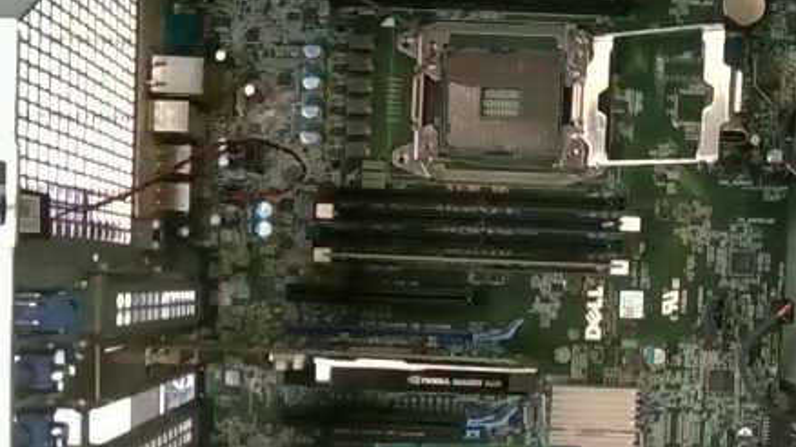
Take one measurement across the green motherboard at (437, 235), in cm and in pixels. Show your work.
True span: about 28.8 cm
Opposite edges: (197, 233), (784, 238)
Span in the image = sqrt((784 - 197)^2 + (238 - 233)^2) = 587 px
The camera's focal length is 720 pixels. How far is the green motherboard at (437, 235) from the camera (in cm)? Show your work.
Distance = focal length * true span / span in the image = 720 * 28.8 / 587 = 35.3 cm
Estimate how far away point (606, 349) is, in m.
0.354
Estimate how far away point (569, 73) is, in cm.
34.4
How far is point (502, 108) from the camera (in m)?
0.347
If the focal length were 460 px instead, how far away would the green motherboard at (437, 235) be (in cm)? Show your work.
Distance = focal length * true span / span in the image = 460 * 28.8 / 587 = 22.6 cm
